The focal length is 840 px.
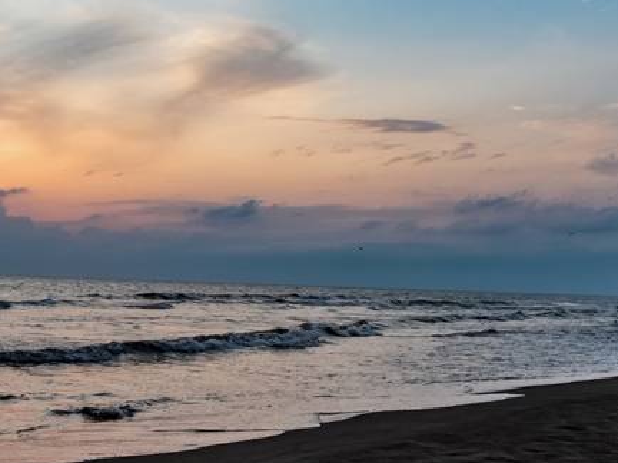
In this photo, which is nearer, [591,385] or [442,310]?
[591,385]

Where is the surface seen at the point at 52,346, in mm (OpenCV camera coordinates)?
(-7897, 3550, 25373)

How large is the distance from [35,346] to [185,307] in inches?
1347

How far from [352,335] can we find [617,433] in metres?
26.1

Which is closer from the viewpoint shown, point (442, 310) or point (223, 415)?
point (223, 415)

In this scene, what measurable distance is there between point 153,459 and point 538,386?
11867 millimetres

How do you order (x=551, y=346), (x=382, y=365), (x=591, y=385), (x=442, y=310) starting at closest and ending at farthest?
(x=591, y=385), (x=382, y=365), (x=551, y=346), (x=442, y=310)

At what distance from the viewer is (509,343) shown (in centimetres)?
3478

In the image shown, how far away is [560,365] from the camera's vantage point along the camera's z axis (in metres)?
26.4

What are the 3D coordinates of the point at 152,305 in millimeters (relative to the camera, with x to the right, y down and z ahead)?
(-11510, 5420, 60904)

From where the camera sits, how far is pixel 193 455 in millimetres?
10099

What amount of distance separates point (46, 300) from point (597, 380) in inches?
1867

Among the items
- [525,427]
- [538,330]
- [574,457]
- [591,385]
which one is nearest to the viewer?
[574,457]

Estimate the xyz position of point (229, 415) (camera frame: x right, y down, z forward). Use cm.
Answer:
(-134, 308, 1407)

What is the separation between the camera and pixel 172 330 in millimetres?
35539

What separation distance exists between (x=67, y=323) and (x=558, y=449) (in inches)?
1216

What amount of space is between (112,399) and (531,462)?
856 cm

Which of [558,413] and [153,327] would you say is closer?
[558,413]

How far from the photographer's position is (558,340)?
37.9 metres

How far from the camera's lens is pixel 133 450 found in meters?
10.5

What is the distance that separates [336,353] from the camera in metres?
28.3

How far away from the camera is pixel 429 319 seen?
54.4 meters

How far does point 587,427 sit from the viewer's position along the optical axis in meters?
12.6
